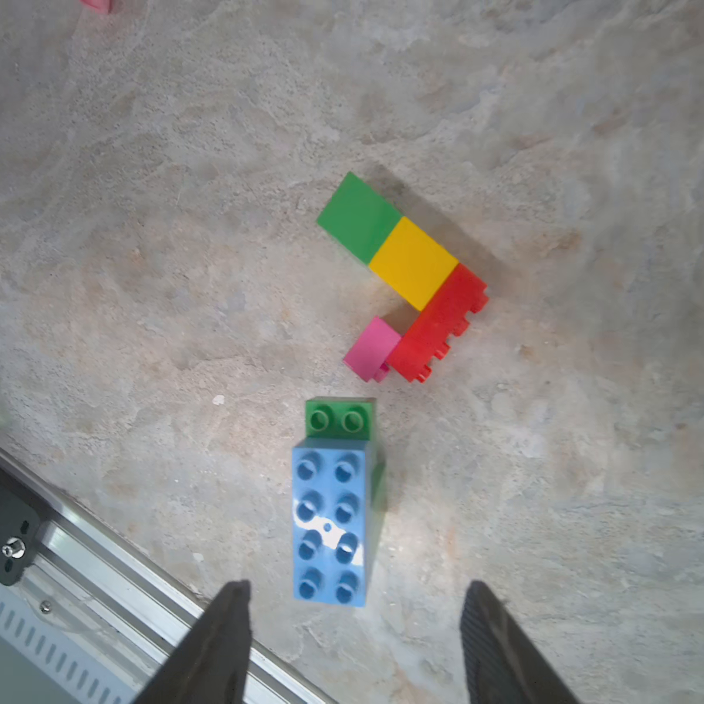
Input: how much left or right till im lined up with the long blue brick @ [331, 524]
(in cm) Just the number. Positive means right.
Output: -1.1
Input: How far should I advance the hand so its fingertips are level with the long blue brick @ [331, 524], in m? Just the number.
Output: 0.058
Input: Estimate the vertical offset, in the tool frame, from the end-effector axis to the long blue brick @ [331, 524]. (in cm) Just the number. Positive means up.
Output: -4.0
